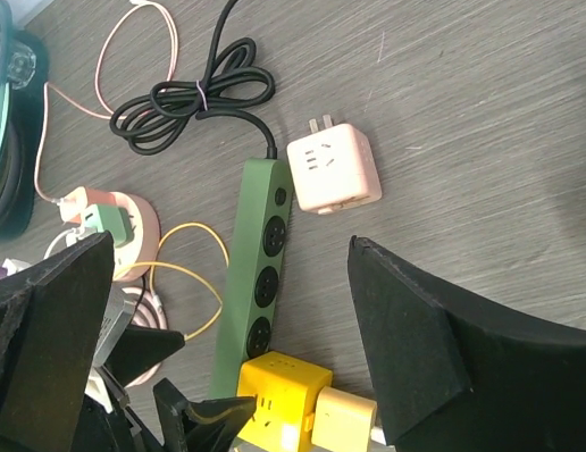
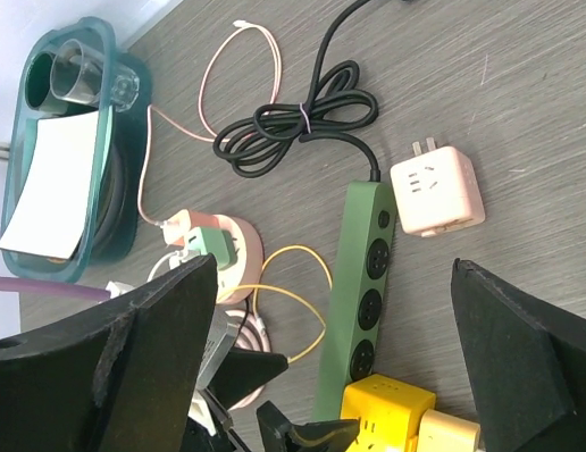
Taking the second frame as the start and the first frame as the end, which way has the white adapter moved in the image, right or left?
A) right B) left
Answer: B
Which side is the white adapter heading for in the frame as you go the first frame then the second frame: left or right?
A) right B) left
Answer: A
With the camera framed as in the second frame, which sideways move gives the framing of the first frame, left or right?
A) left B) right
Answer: B
